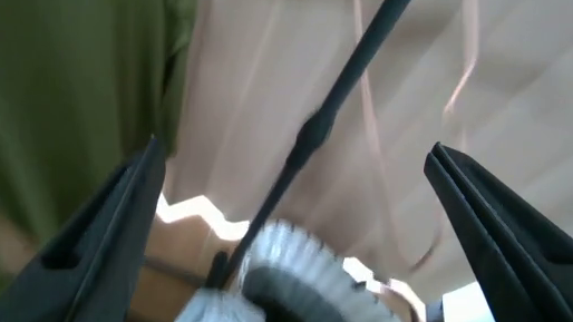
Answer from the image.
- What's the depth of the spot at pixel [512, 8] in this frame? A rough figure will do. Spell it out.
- five hundred ninety-nine millimetres
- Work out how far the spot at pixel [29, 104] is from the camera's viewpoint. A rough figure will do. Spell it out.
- four hundred forty millimetres
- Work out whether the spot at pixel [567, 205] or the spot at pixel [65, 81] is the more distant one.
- the spot at pixel [567, 205]
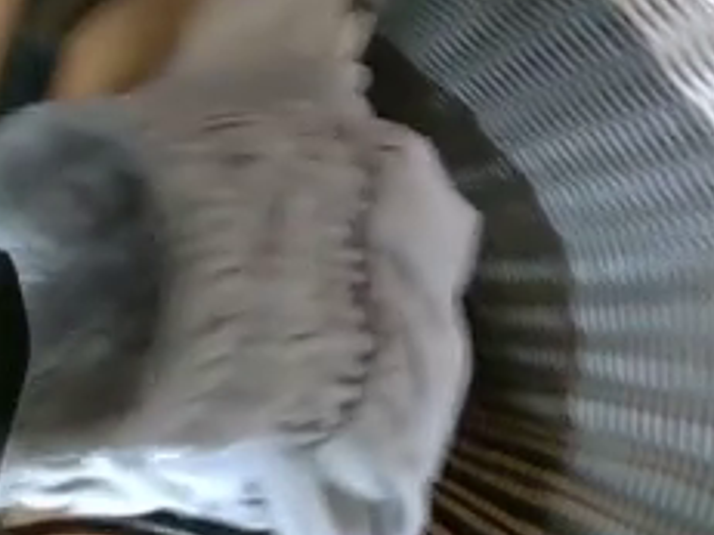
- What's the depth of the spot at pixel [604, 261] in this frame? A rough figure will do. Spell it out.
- six hundred millimetres
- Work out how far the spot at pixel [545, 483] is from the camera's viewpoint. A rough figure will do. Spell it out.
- six hundred fifty-three millimetres
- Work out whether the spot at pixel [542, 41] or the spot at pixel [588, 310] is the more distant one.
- the spot at pixel [588, 310]
